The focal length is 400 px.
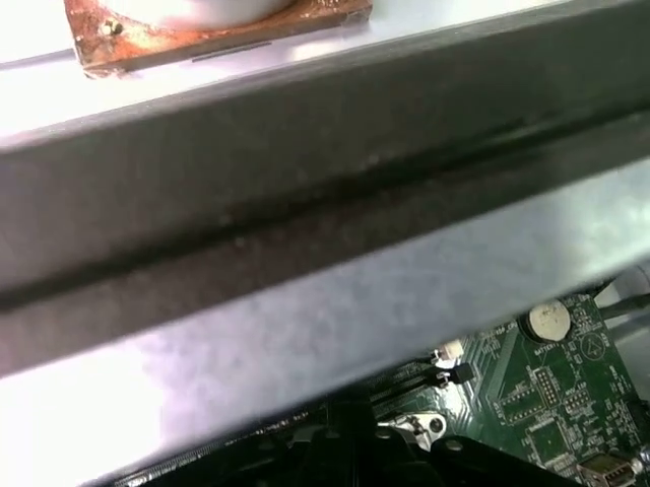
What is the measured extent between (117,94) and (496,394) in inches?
9.01

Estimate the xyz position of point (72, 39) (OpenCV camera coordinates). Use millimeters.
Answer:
(-123, -102, 195)

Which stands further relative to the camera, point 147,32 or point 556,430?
point 147,32

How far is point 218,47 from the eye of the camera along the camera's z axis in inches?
8.26

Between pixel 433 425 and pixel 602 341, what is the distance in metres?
0.092

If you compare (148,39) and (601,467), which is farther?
(148,39)

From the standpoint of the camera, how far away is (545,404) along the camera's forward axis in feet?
0.577

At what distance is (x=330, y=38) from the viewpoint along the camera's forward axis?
224mm

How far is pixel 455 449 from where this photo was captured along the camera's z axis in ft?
0.331

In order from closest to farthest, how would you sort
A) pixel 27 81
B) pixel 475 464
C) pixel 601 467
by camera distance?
pixel 475 464
pixel 601 467
pixel 27 81

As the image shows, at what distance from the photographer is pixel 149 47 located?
0.199m

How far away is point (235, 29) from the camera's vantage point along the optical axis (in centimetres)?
20.9

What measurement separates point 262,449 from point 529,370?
0.132 m

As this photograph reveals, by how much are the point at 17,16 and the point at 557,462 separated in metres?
0.331

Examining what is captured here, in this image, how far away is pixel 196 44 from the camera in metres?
0.204

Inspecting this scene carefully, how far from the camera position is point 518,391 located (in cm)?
17.6

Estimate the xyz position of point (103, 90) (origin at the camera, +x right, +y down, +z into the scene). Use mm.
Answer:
(-110, -79, 200)

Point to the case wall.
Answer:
[304, 183]
